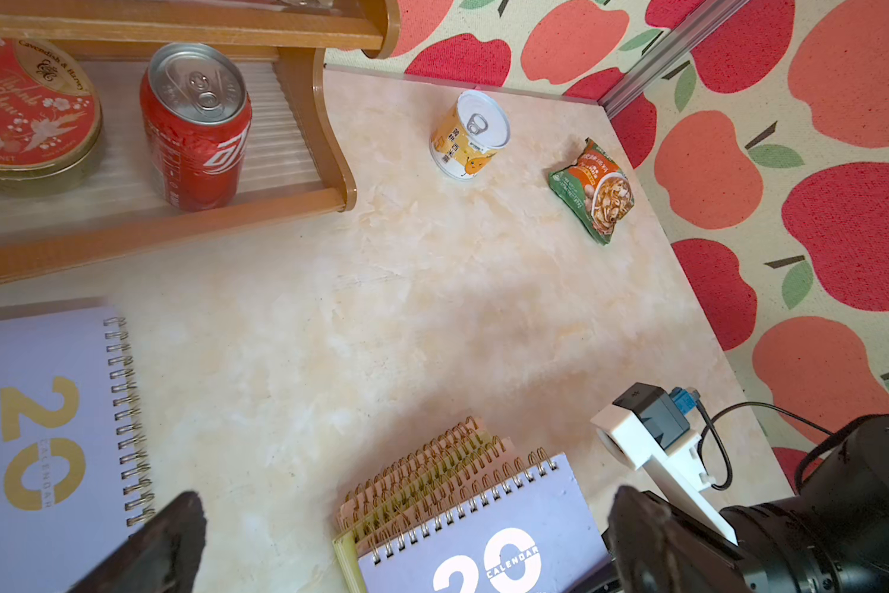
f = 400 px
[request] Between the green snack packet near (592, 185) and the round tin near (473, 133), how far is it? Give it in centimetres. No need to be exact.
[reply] 23cm
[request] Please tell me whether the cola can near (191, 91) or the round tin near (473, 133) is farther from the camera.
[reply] The round tin is farther.
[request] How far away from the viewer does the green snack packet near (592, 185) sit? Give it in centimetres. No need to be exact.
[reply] Somewhere near 56cm.
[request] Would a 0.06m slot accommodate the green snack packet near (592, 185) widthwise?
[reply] no
